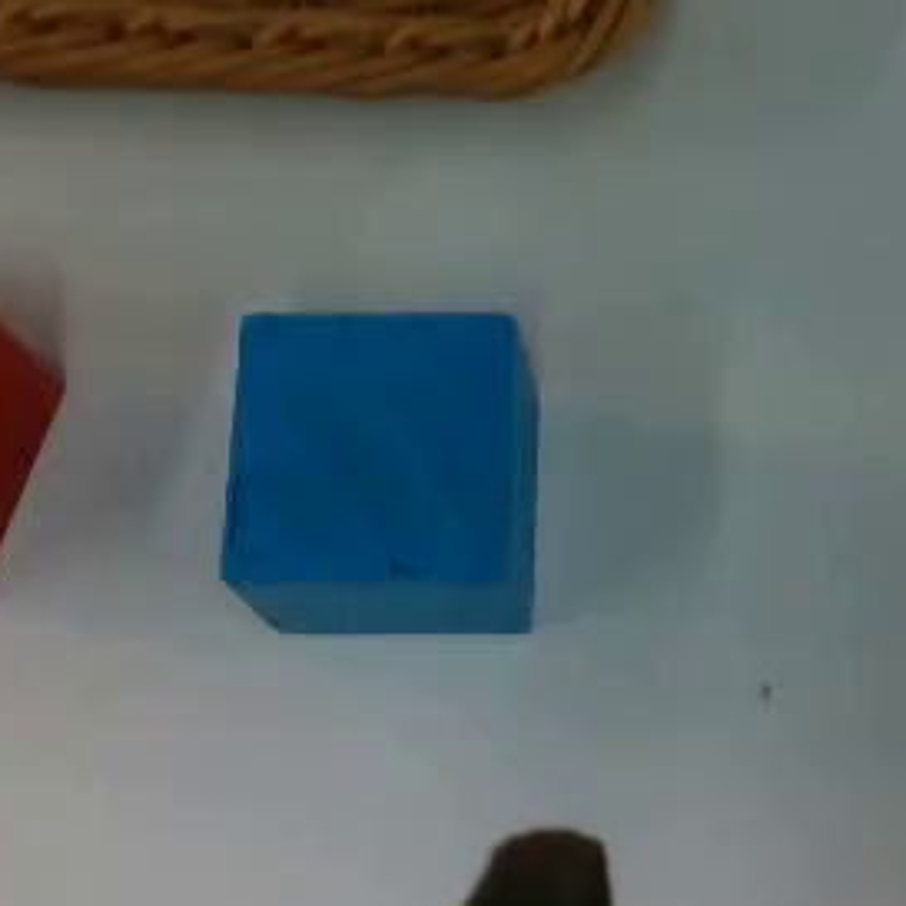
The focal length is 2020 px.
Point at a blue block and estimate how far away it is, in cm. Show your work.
Position in the image: (383, 426)
Edges: (379, 316), (379, 632)
Size in the image = 632 - 316 = 316 px
Physical size ≈ 6.0 cm
Depth = focal length · physical size / size in the image = 2020 · 6.0 / 316 = 38.4 cm
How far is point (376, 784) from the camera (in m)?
0.38
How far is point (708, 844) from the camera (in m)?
0.38
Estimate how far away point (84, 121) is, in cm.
42.8
